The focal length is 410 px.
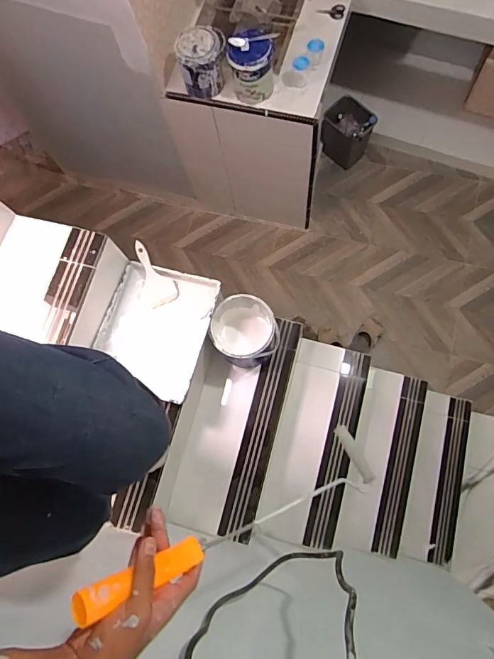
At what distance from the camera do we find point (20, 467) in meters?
0.390

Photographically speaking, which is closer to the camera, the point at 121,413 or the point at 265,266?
the point at 121,413

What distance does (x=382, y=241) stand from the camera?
240.0cm

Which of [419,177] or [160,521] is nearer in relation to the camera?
[160,521]

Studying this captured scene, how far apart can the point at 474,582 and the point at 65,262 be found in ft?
6.700

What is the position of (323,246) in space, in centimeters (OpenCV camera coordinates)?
(44.9, -48.7, 240.9)

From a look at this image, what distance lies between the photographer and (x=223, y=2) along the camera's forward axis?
6.026 ft

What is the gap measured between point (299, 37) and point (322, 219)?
965 mm

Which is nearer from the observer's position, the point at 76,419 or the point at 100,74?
the point at 76,419

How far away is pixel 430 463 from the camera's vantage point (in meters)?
1.884

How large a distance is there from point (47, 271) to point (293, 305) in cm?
148.1

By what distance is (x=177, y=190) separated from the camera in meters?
2.491

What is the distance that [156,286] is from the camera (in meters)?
1.191

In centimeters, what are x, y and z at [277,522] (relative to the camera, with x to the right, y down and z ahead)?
(10.8, 67.6, 143.6)

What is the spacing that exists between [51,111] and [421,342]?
7.363ft

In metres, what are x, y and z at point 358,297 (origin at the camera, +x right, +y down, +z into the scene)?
(0.626, -0.177, 2.290)

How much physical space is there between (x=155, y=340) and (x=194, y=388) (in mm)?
290

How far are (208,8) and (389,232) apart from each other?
4.738 ft

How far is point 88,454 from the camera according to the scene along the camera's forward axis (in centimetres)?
38.7

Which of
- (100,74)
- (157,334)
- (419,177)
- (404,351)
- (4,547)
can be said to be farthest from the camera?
(419,177)

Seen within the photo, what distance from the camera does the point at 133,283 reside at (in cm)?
119.2

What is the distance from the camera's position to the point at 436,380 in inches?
83.91

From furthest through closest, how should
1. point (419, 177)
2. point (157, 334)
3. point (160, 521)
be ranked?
1. point (419, 177)
2. point (157, 334)
3. point (160, 521)
